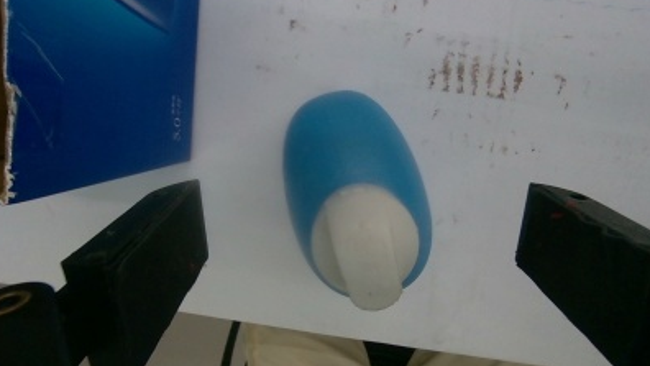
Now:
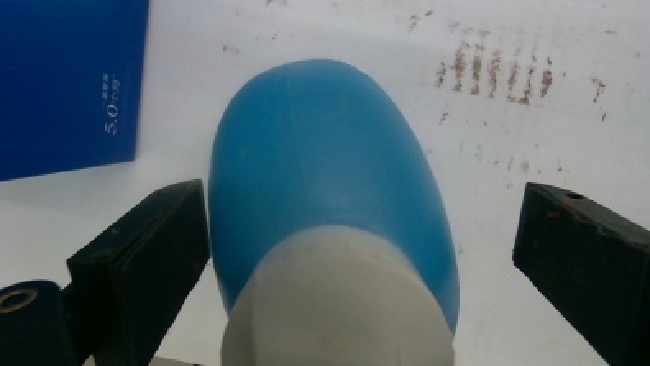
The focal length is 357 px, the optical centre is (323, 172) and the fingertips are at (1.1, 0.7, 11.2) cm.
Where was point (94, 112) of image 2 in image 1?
[162, 125]
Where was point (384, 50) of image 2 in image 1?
[385, 61]
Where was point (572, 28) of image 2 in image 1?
[536, 35]
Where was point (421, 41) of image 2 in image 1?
[414, 53]
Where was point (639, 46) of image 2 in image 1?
[592, 47]
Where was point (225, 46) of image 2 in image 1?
[258, 66]
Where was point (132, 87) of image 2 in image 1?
[188, 103]
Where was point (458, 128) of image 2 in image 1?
[448, 121]
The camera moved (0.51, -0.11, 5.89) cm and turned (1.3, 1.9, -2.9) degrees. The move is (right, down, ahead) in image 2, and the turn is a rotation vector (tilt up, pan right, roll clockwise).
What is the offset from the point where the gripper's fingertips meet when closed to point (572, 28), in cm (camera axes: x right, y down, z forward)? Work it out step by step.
Same point in image 1: (536, 35)
Lens distortion: small
Without the rotation = (536, 35) rotated by (-1.3, -1.9, 2.9) degrees = (525, 57)
Shift in x = 525 - 572 = -47 px
Pixels from centre = 525 - 323 = 202 px
Depth = (focal length * move right - pixels from centre * move ahead) / shift = (357 * 0.51 - 202 * 5.89) / (-47) = (182.07 - 1189.78) / (-47) = -1007.71 / (-47) = 21.4 cm
Right of the camera ≈ 15.1 cm
Down from the camera ≈ -8.8 cm
From the fingertips = (right, down, depth) - fingertips = (15.1, -8.8, 21.4) - (1.1, 0.7, 11.2) = (14.0, -9.5, 10.2) cm
Would closing now pinch that exact spot? no
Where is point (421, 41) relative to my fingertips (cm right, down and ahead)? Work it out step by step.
Same point in image 1: (414, 53)
Lens distortion: small
Without the rotation = (414, 53) rotated by (-1.3, -1.9, 2.9) degrees = (406, 67)
Shift in y = 67 - 41 = 26 px
Pixels from centre = 67 - 172 = -105 px
Depth = (focal length * move down - pixels from centre * move ahead) / shift = (357 * (-0.11) - (-105) * 5.89) / 26 = (-39.27 - (-618.45)) / 26 = 579.18 / 26 = 22.3 cm
Right of the camera = (x - centre x) * depth / focal length = (421 - 323) * 22.3 / 357 = 6.1 cm
Down from the camera = (y - centre y) * depth / focal length = (41 - 172) * 22.3 / 357 = -8.2 cm
From the fingertips = (right, down, depth) - fingertips = (6.1, -8.2, 22.3) - (1.1, 0.7, 11.2) = (5.0, -8.9, 11.1) cm
Would closing now pinch that exact spot? no
